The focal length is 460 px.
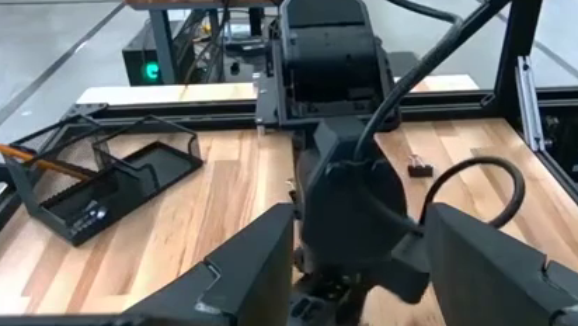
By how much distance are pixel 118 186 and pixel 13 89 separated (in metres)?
2.91

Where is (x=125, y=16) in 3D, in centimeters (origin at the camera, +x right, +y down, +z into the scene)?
(-148.4, -134.1, 421.9)

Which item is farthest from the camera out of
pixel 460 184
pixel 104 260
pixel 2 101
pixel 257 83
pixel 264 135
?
pixel 2 101

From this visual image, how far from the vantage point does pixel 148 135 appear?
75.3 centimetres

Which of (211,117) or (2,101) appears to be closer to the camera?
(211,117)

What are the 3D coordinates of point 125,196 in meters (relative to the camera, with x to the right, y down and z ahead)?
(-0.207, 0.041, 0.598)

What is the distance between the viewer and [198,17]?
7.973 feet

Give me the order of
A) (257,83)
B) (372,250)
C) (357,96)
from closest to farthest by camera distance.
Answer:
(372,250), (357,96), (257,83)

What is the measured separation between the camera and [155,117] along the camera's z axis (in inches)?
29.60

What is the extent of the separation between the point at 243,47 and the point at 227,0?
1.14 m

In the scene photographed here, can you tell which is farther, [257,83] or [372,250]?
[257,83]

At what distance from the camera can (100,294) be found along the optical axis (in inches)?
19.40

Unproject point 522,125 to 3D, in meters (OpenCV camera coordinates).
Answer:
(0.379, -0.060, 0.705)

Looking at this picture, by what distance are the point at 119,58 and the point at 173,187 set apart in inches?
119.56

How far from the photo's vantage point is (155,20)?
174.1cm

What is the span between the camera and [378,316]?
446mm

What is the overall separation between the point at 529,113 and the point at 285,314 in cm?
71.6

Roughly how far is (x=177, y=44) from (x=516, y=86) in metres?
1.54

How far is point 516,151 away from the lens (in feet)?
2.21

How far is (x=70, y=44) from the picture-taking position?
144.05 inches

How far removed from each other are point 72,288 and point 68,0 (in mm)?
4971

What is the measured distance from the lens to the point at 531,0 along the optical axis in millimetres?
642
